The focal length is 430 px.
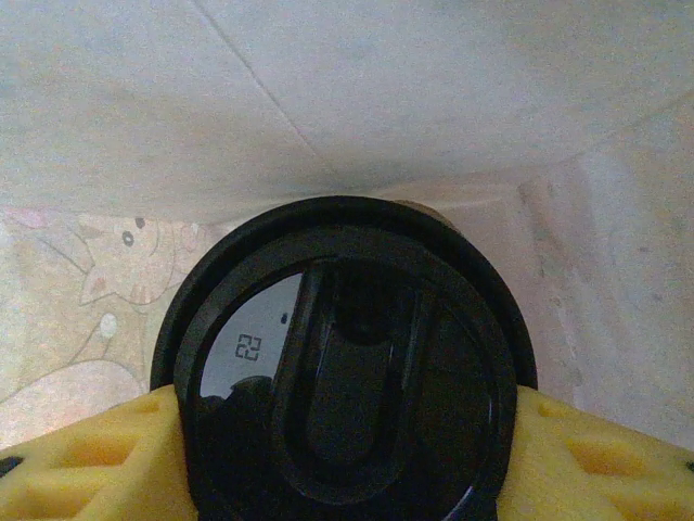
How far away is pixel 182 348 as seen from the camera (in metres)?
0.084

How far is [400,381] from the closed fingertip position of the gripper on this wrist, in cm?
1.9

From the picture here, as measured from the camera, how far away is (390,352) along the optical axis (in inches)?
3.25

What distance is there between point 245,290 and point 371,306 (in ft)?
0.081

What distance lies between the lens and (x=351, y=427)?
3.14 inches

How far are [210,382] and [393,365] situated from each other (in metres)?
0.035

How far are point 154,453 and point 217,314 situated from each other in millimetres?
26

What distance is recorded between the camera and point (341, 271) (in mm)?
84

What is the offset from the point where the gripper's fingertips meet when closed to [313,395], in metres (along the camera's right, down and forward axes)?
(-0.007, -0.008, -0.013)

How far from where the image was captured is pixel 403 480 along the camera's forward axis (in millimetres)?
78

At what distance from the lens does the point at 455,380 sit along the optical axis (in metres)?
0.082

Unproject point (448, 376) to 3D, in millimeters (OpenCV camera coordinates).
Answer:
(20, 22, 82)

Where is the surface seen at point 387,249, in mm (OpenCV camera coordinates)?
(8, -2, 83)

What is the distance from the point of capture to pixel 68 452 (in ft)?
0.212

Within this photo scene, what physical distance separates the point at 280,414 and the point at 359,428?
15 mm

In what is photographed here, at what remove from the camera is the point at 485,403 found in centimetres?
8.1

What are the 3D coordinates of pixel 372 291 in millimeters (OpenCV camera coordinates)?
(5, 6, 85)

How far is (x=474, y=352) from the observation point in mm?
83

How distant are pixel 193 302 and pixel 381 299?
0.131 ft

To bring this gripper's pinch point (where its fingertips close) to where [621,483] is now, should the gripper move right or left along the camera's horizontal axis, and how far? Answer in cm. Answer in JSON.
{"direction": "right", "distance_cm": 3.6}

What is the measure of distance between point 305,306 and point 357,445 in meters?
0.028
